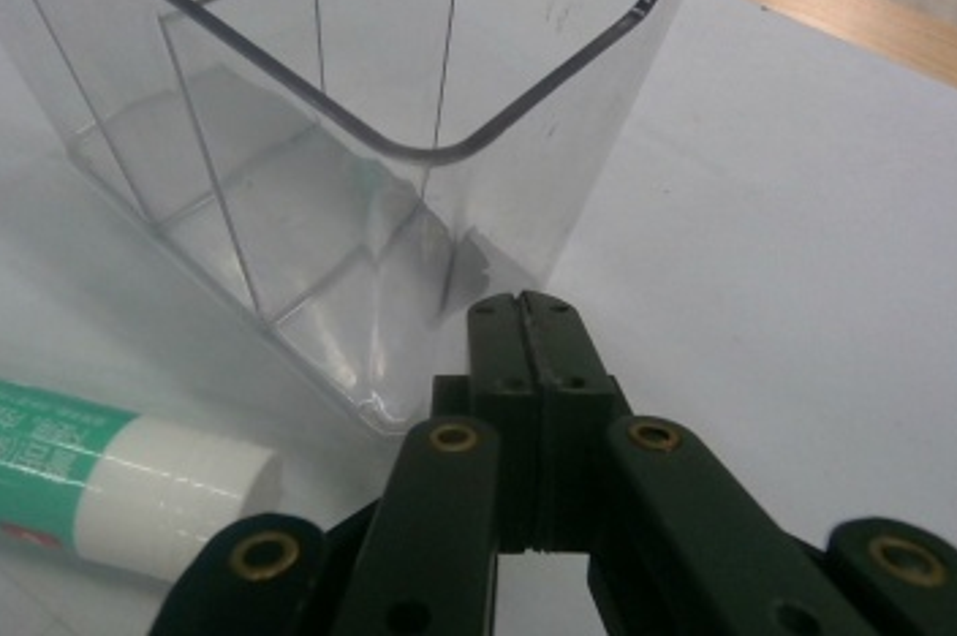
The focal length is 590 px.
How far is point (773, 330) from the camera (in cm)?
15.9
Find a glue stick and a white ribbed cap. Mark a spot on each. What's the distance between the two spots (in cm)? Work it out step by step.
Glue stick: at (93, 479), depth ≈ 9.5 cm
White ribbed cap: at (178, 479), depth ≈ 9.7 cm
Difference in the image plane ≈ 1.3 cm
Depth difference = 9.7 − 9.5 = 0.2 cm
Total distance = √(difference in the image plane² + depth difference²) = √(1.3² + 0.2²) = 1.3 cm
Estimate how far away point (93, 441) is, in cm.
9.8
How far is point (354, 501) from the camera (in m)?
0.123
